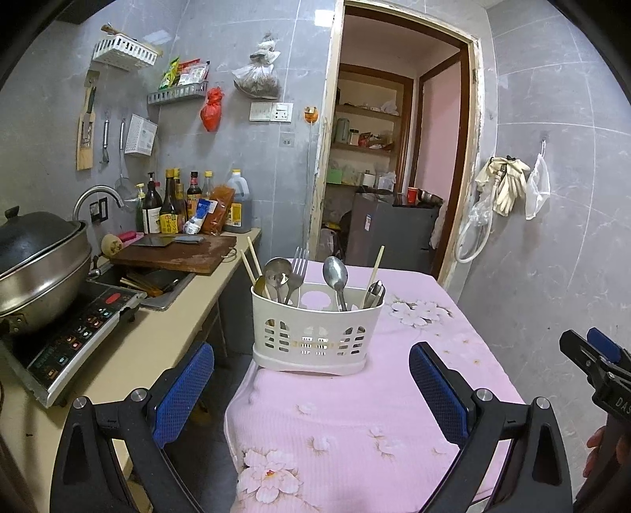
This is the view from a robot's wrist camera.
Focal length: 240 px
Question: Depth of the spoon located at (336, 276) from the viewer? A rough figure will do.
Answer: 0.37 m.

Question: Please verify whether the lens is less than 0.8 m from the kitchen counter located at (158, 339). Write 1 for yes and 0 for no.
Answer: 1

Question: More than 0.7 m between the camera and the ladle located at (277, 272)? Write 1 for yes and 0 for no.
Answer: 0

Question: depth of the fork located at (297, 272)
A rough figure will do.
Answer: 0.36 m.

